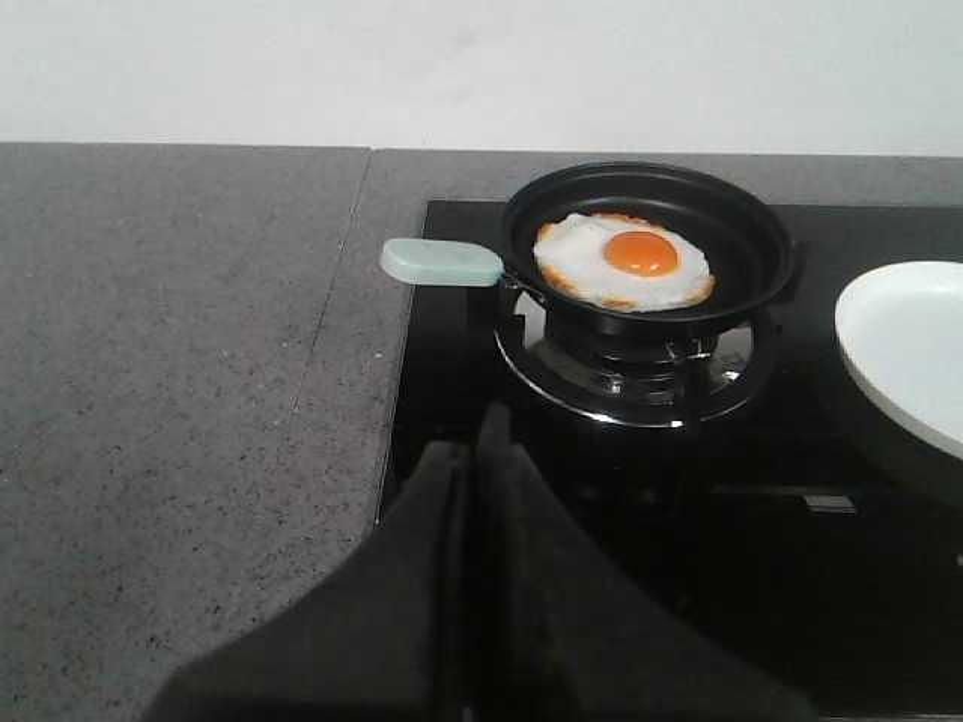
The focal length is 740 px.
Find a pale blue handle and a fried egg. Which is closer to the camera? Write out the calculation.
Pale blue handle: pixel (419, 262), depth ≈ 35.0 cm
Fried egg: pixel (617, 262), depth ≈ 42.2 cm
Depths: 35.0 < 42.2
Answer: pale blue handle
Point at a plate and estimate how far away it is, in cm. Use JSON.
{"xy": [900, 312], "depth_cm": 49.3}
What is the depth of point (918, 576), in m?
0.351
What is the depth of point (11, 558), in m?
0.363
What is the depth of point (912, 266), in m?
0.506
